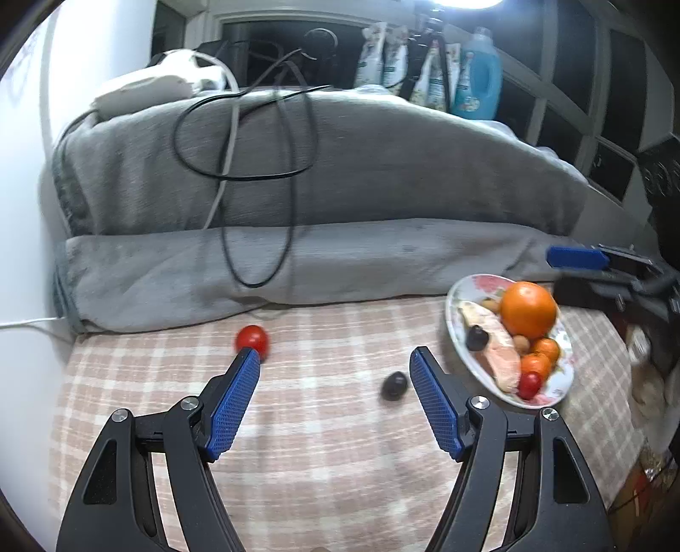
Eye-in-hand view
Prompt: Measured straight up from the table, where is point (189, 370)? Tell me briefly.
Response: Point (189, 370) is 0 mm above the table.

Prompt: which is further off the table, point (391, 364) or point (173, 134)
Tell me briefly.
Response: The one that's higher is point (173, 134).

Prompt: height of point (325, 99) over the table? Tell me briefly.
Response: Relative to the table, the height of point (325, 99) is 194 mm.

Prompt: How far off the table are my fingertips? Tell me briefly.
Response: The tool tip's height over the table is 90 mm.

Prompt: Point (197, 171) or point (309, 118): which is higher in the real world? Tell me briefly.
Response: The one that's higher is point (309, 118).

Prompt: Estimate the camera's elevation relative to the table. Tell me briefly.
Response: The camera is 203 mm above the table.

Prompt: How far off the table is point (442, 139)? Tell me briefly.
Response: Relative to the table, the height of point (442, 139) is 172 mm.

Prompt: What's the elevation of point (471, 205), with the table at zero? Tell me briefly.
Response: Relative to the table, the height of point (471, 205) is 96 mm.

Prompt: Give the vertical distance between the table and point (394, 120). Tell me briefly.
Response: Relative to the table, the height of point (394, 120) is 181 mm.

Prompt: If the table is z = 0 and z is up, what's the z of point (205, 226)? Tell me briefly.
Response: Measured up from the table, point (205, 226) is at 69 mm.

